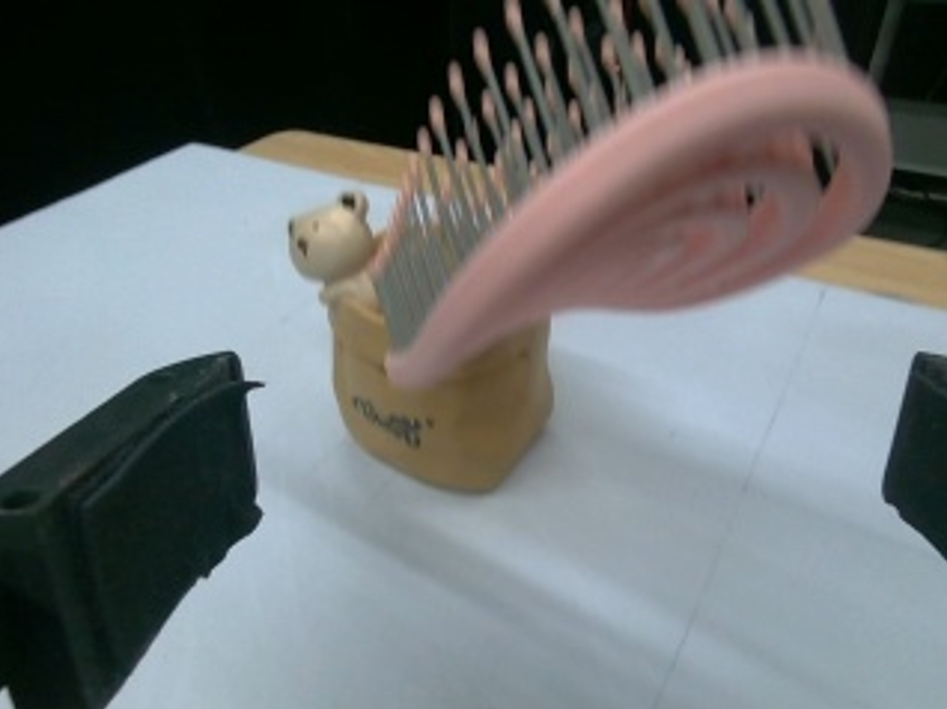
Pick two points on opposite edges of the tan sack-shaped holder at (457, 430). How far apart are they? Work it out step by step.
Actual span ≈ 8.1 cm
Edges: (334, 386), (550, 412)
Span in pixels = √((550 - 334)² + (412 - 386)²) = 218 px
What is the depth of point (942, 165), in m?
1.353
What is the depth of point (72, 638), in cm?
5.8
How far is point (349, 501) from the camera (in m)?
0.241
